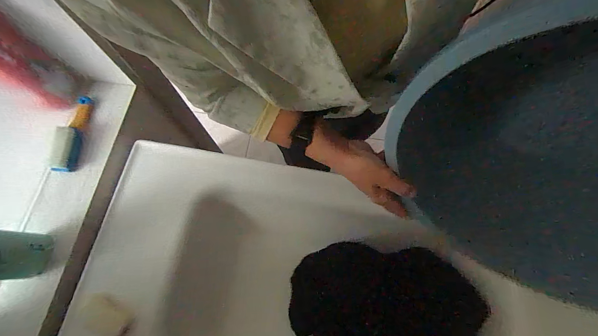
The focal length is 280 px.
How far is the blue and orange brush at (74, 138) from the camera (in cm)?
53.5
